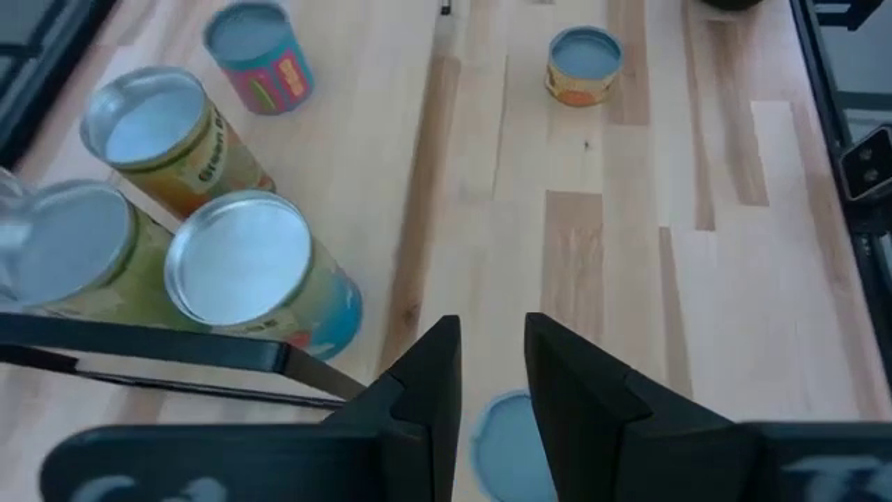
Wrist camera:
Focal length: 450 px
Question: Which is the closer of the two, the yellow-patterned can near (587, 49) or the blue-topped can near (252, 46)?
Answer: The blue-topped can

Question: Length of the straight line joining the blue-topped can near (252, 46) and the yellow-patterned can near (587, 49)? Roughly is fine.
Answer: 11 in

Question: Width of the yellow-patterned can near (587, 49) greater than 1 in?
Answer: Yep

